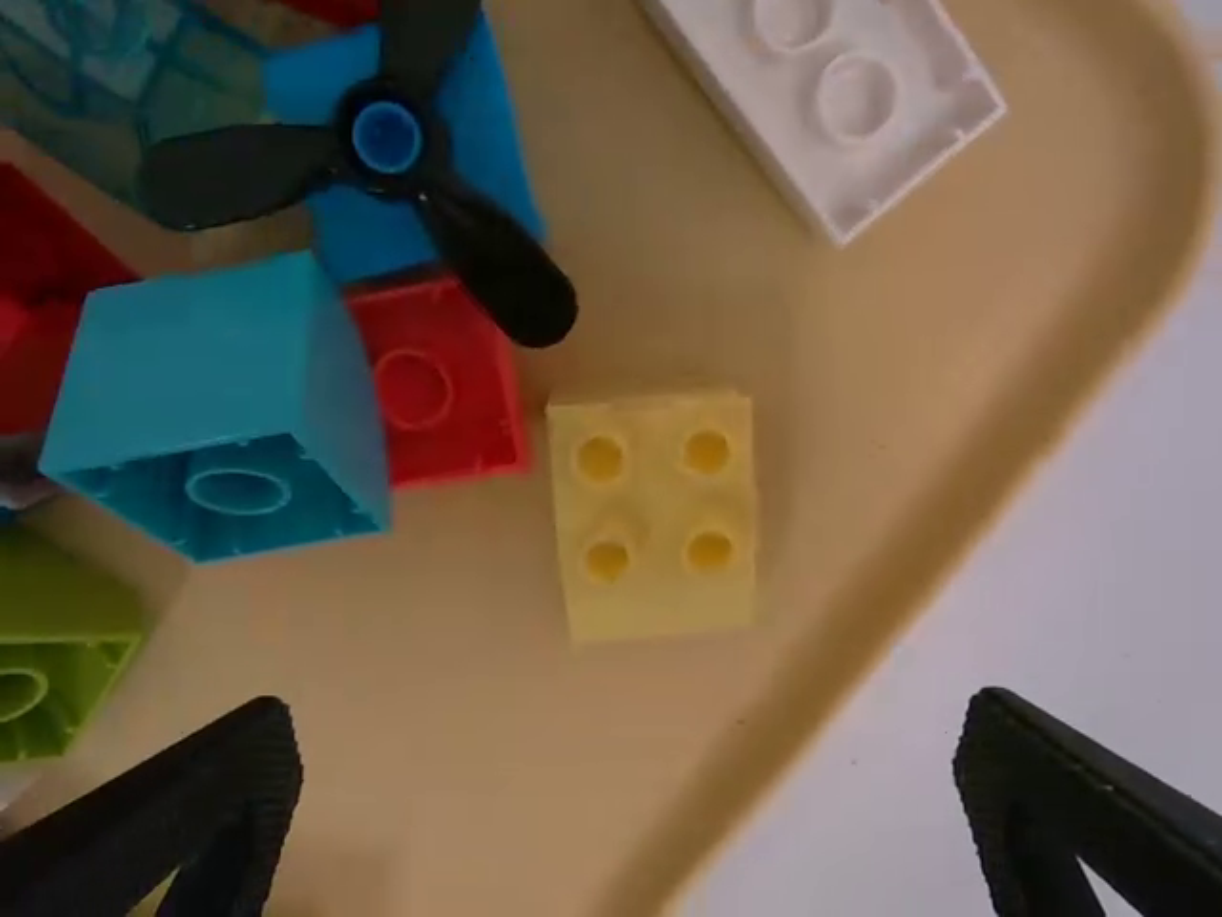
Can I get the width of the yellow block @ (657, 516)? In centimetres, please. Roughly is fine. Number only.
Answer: 3
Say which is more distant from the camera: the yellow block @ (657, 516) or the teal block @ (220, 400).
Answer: yellow block
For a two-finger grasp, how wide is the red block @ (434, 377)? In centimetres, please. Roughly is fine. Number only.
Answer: 2
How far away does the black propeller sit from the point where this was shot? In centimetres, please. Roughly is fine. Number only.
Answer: 10
